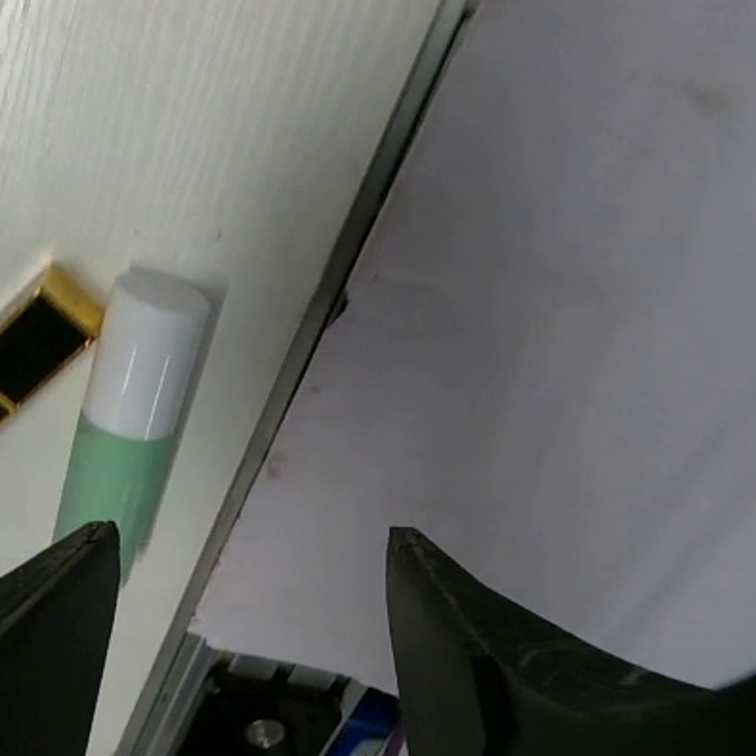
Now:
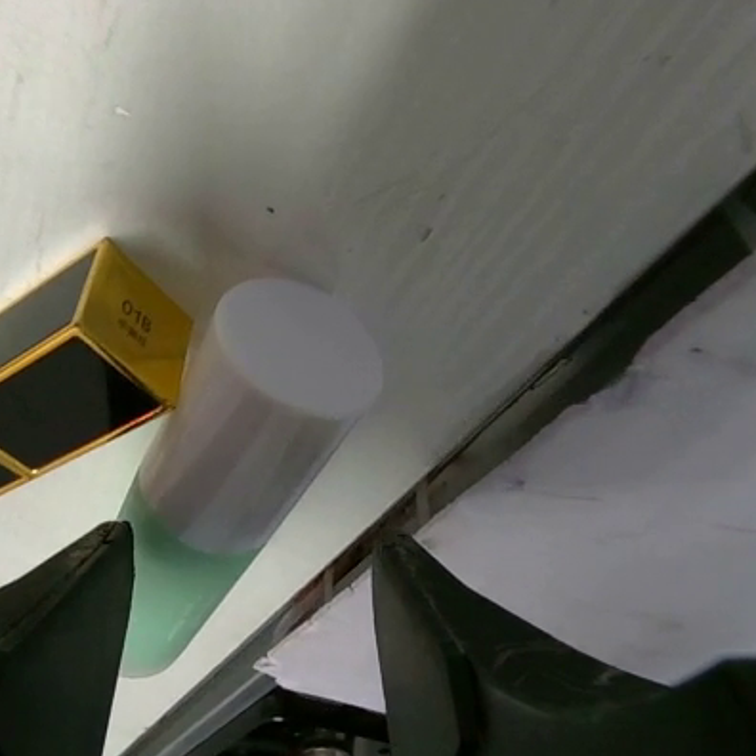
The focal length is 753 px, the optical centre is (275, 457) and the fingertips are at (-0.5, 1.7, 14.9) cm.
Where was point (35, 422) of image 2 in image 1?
[18, 362]
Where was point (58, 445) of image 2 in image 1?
[31, 379]
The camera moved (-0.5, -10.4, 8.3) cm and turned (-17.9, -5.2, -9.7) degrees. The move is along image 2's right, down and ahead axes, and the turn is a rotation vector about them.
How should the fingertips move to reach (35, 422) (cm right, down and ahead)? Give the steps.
Match in image 1: (18, 362)
Lens distortion: small
Without the rotation = (18, 362) rotated by (17.9, 5.2, 9.7) degrees = (112, 70)
Disparity in y = 70 - 422 = -352 px
Pixels from centre = 70 - 457 = -387 px
Depth = (focal length × move down - pixels from centre × move ahead) / disparity = (753 × (-10.4) - (-387) × 8.3) / (-352) = (-7831.2 - (-3212.1)) / (-352) = -4619.1 / (-352) = 13.1 cm
Right of the camera = (x - centre x) × depth / focal length = (35 - 275) × 13.1 / 753 = -4.2 cm
Down from the camera = (y - centre y) × depth / focal length = (422 - 457) × 13.1 / 753 = -0.6 cm
From the fingertips = (right, down, depth) - fingertips = (-4.2, -0.6, 13.1) - (-0.5, 1.7, 14.9) = (-3.7, -2.3, -1.8) cm
Between the fingers? no
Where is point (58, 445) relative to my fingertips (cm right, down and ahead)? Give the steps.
Match in image 1: (31, 379)
Lens distortion: small
Without the rotation = (31, 379) rotated by (17.9, 5.2, 9.7) degrees = (124, 92)
Disparity in y = 92 - 445 = -353 px
Pixels from centre = 92 - 457 = -365 px
Depth = (focal length × move down - pixels from centre × move ahead) / disparity = (753 × (-10.4) - (-365) × 8.3) / (-353) = (-7831.2 - (-3029.5)) / (-353) = -4801.7 / (-353) = 13.6 cm
Right of the camera = (x - centre x) × depth / focal length = (58 - 275) × 13.6 / 753 = -3.9 cm
Down from the camera = (y - centre y) × depth / focal length = (445 - 457) × 13.6 / 753 = -0.2 cm
From the fingertips = (right, down, depth) - fingertips = (-3.9, -0.2, 13.6) - (-0.5, 1.7, 14.9) = (-3.4, -1.9, -1.3) cm
Between the fingers? no
